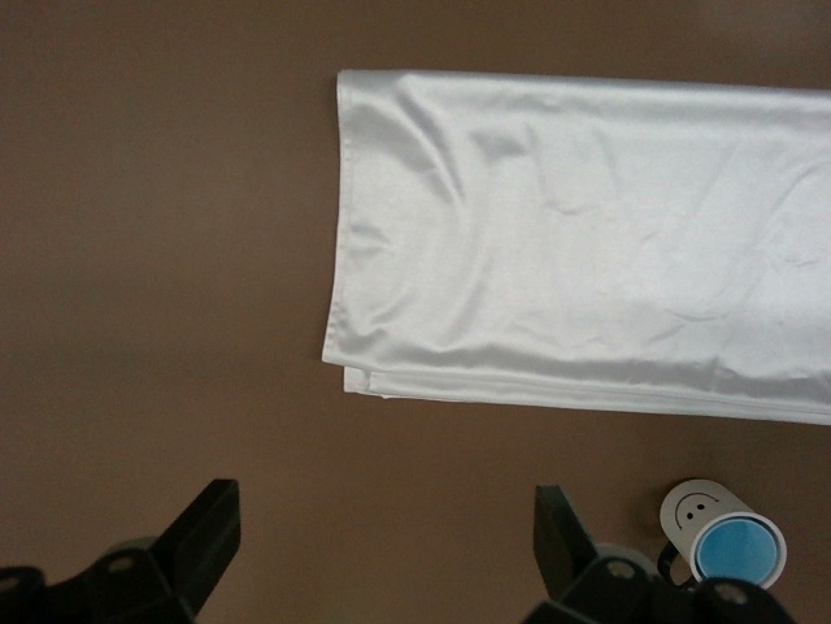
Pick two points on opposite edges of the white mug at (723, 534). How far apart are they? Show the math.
True span ≈ 8.9 cm
Opposite edges: (695, 575), (745, 504)
Apparent span = √((745 - 695)² + (575 - 504)²) = 87 px
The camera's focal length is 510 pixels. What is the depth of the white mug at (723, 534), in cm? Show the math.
Depth = focal length · true span / apparent span = 510 · 8.9 / 87 = 52.2 cm
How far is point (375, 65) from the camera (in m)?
0.532
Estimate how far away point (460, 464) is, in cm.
58.5
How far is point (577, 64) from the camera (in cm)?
52.3
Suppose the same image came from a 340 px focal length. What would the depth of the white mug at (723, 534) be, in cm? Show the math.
Depth = focal length · true span / apparent span = 340 · 8.9 / 87 = 34.8 cm
